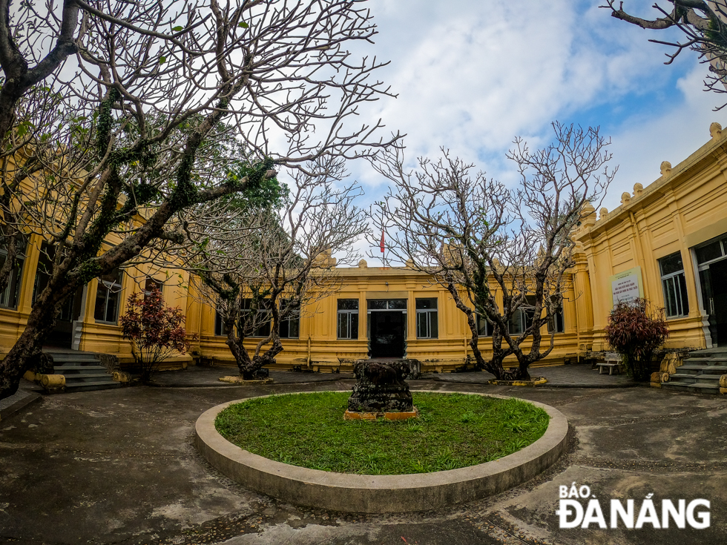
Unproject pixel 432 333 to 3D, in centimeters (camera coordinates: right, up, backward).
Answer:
(275, -244, -1780)

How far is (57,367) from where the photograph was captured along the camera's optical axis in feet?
31.6

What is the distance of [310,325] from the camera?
17844 mm

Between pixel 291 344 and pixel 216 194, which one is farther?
pixel 291 344

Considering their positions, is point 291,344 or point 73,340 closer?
point 73,340

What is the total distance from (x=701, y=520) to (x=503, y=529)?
60.1 inches

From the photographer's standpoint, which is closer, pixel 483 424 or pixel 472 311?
pixel 483 424

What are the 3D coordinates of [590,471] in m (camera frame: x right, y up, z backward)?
(2.35, -2.06, -4.58)

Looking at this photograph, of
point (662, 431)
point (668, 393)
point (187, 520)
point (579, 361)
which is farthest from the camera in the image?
point (579, 361)

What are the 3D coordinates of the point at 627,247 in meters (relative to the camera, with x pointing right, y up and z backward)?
(8.42, 0.80, -14.13)

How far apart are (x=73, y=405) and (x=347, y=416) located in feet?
14.9

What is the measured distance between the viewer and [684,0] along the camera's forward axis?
364 centimetres

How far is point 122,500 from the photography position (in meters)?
3.88

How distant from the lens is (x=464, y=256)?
1403 centimetres

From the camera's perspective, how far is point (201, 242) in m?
6.30

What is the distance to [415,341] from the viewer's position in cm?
1744

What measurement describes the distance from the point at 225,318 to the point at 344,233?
179 inches

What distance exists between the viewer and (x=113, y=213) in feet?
17.8

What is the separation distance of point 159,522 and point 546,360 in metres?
16.0

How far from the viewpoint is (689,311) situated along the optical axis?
11414mm

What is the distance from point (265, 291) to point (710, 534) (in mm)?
11841

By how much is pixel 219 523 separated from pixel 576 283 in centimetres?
1718

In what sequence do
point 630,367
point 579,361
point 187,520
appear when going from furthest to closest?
point 579,361, point 630,367, point 187,520
